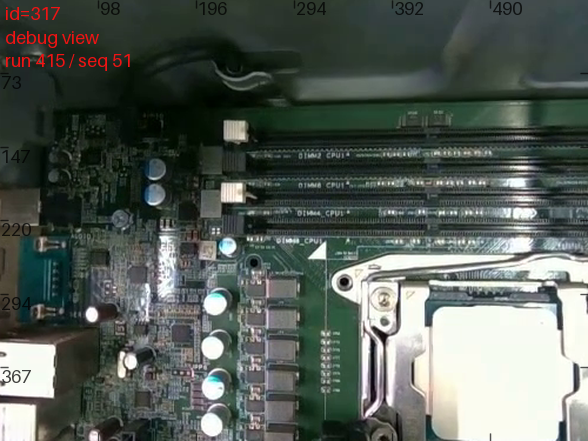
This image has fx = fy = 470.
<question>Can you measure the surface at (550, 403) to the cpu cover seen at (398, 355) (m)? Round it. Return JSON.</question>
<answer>{"answer_m": 0.05}</answer>
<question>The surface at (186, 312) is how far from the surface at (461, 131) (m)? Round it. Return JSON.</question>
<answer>{"answer_m": 0.11}</answer>
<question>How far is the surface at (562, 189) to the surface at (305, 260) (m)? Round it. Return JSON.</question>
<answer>{"answer_m": 0.09}</answer>
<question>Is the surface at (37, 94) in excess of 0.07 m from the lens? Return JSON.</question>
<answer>{"answer": true}</answer>
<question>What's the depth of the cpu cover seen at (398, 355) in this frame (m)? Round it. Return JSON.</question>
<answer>{"answer_m": 0.15}</answer>
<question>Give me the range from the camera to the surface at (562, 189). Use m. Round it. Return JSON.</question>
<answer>{"answer_m": 0.16}</answer>
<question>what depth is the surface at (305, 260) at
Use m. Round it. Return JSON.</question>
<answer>{"answer_m": 0.16}</answer>
